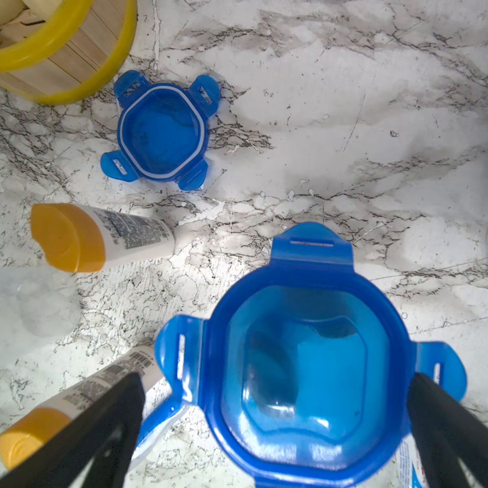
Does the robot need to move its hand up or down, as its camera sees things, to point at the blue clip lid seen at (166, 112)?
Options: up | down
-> up
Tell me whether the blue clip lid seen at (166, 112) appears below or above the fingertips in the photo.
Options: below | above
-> above
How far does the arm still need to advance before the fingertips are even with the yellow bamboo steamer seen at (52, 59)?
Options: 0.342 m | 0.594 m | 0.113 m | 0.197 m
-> 0.197 m
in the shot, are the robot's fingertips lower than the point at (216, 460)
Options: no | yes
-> no
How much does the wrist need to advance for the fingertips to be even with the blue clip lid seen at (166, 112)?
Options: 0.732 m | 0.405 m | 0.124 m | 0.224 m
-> 0.224 m
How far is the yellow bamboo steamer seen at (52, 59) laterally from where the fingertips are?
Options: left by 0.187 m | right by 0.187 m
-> left by 0.187 m
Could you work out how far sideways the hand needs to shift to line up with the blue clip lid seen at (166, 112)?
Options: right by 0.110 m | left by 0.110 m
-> left by 0.110 m
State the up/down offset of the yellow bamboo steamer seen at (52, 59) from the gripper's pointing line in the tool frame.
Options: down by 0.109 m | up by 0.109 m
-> up by 0.109 m
